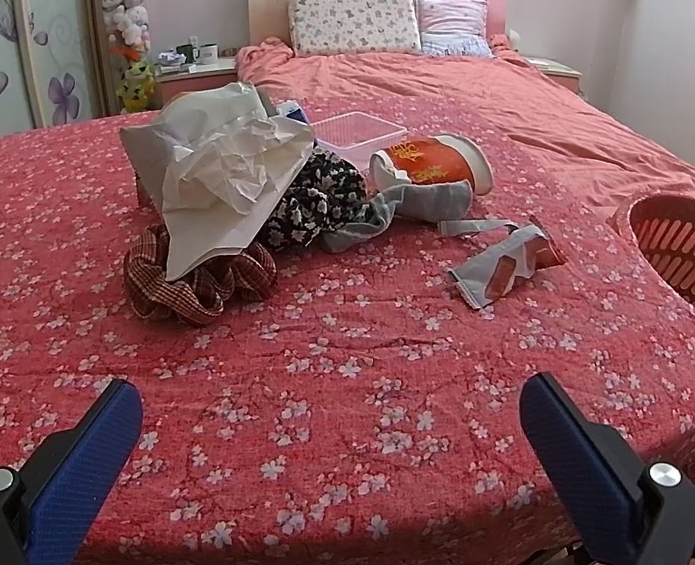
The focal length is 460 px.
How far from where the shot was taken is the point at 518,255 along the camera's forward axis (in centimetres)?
28.3

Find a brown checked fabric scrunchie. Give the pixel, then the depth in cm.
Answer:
(194, 287), 23.8 cm

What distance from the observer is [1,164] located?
1.465 feet

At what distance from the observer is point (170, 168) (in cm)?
26.4

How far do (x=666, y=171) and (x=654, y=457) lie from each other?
1312 mm

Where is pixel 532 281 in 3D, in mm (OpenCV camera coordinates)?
(126, 0, 293)

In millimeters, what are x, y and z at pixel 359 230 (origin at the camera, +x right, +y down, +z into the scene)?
(8, -34, 303)

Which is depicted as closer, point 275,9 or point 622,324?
point 622,324

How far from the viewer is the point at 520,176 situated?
0.42m

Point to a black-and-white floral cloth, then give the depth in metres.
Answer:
(312,206), 0.289 metres

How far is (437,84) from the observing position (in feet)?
5.62

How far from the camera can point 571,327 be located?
0.842 feet

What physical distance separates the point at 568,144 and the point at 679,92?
6.171ft

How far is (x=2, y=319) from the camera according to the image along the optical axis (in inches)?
9.39

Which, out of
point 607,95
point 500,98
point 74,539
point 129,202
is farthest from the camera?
point 607,95

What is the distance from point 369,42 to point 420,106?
1742mm

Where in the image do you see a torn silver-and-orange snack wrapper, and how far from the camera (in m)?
[505,258], 0.282 m

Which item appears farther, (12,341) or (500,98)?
(500,98)

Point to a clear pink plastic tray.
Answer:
[357, 132]

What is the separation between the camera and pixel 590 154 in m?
1.18

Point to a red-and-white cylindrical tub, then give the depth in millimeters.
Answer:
(438, 161), 355 millimeters

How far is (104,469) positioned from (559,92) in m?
2.12
